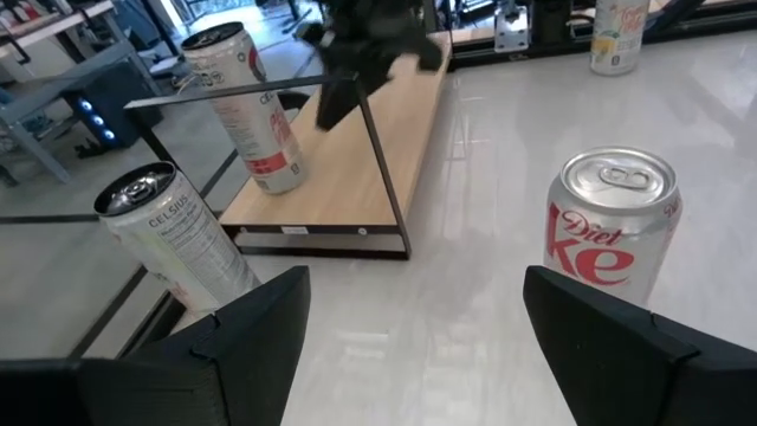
Relative to my gripper, is the Diet Coke can near (x=613, y=201) on the left or the right?
Answer:
right
Distance of the tall white canned beverage near (x=156, y=214) from the gripper fingertips? Use mm. Leave out the unit.
Answer:
199
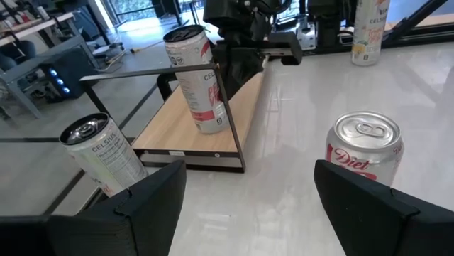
Relative to my gripper, is the Diet Coke can near (x=364, y=143) on the left or the right?
Answer:
right
